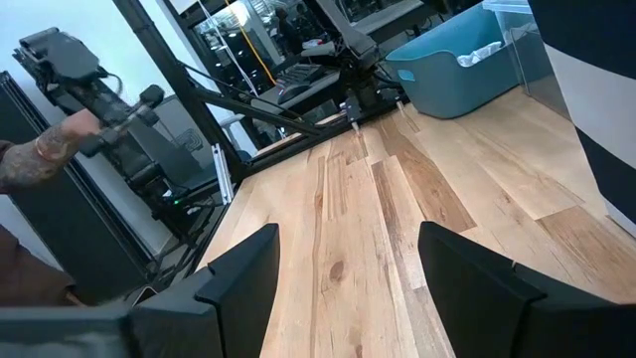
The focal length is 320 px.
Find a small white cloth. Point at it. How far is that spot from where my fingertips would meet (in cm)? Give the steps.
Where the fingertips would meet: pixel (355, 233), depth: about 10.9 cm
Small white cloth: pixel (467, 60), depth: about 49.2 cm
Forward = object depth - fingertip depth = 49.2 - 10.9 = 38.3 cm
Right of the fingertips: about 21.0 cm
Down from the fingertips: about -20.1 cm
Straight-line distance = sqrt(forward^2 + right^2 + down^2) = sqrt(38.3^2 + 21.0^2 + (-20.1)^2) = 48.1 cm
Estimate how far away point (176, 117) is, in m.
2.84
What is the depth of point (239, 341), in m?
0.07
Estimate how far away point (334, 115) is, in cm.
88.1
